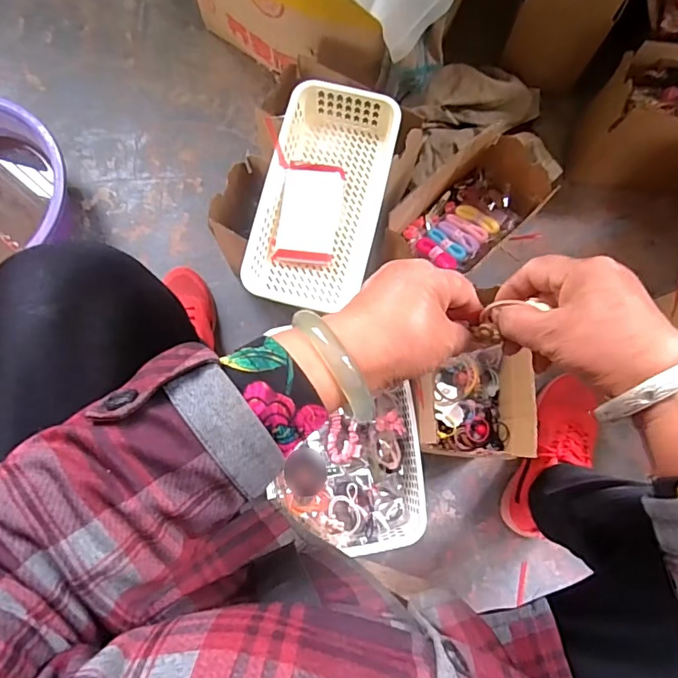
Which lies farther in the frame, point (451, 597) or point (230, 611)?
point (451, 597)

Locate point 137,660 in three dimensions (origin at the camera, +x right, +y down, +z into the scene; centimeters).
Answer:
(-7.9, 12.7, 19.9)

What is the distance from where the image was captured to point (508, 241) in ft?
2.710

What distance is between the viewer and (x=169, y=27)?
87.6 centimetres

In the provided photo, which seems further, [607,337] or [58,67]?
[58,67]

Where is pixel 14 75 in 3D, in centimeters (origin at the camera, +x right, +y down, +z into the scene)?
(-54.6, -44.2, 85.0)

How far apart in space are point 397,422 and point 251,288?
10.75 inches

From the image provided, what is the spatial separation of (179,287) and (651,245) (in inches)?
29.70

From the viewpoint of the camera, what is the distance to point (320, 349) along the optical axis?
27.6cm

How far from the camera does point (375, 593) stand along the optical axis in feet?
1.083

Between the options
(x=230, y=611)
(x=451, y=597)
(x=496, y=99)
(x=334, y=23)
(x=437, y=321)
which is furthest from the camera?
(x=496, y=99)

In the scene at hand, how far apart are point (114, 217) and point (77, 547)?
681 mm

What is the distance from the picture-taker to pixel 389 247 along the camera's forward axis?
0.660 m

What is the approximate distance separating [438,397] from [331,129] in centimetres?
36.4

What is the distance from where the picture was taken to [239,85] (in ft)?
2.825

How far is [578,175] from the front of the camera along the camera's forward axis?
82.2cm

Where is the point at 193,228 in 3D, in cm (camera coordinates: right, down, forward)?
(-23.3, -17.7, 81.1)

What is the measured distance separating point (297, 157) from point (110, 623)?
1.736 feet

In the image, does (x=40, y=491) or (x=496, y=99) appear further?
(x=496, y=99)

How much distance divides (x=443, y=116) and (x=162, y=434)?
0.692 meters

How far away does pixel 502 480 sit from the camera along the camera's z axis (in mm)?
742

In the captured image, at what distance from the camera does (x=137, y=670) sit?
194mm

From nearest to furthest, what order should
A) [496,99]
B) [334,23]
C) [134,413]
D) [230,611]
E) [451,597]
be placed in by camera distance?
[230,611] < [134,413] < [451,597] < [334,23] < [496,99]
